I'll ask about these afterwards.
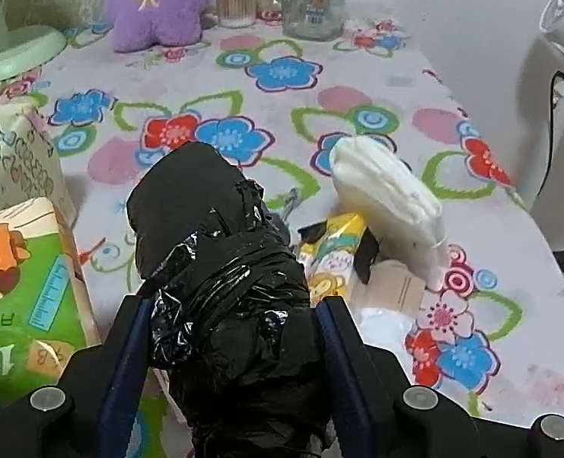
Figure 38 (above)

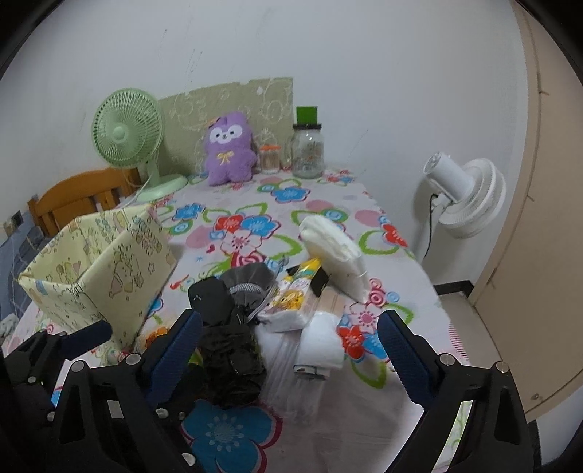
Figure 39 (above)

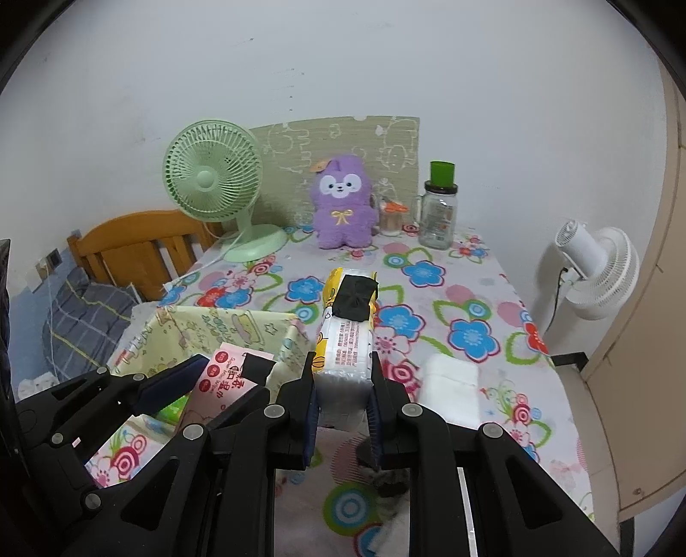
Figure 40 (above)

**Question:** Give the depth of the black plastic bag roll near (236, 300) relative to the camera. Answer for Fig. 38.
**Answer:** Looks like 11.2 centimeters.

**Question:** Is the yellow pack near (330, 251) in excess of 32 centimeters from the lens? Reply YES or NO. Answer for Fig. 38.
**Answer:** NO

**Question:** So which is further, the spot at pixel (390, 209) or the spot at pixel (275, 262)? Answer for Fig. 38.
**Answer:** The spot at pixel (390, 209), I'd say.

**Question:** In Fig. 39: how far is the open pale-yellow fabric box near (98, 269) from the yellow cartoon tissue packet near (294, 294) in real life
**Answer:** About 18.4 centimeters apart.

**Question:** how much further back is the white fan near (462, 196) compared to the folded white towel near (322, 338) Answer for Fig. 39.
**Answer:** Around 35.2 centimeters, I think.

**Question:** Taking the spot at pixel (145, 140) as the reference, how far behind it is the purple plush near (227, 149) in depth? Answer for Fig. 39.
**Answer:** Something like 11.4 centimeters.

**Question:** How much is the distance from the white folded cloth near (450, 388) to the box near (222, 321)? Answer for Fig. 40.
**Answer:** I get 26.9 centimeters.

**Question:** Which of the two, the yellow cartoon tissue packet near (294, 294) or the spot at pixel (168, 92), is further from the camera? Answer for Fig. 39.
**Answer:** The spot at pixel (168, 92), by depth.

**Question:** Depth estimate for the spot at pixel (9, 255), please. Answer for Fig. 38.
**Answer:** 13.2 centimeters, roughly.

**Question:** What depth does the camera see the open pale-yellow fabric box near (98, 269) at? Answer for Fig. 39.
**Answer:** It's roughly 14.7 centimeters from the lens.

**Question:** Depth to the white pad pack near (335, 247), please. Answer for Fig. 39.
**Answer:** Roughly 18.6 centimeters from the viewpoint.

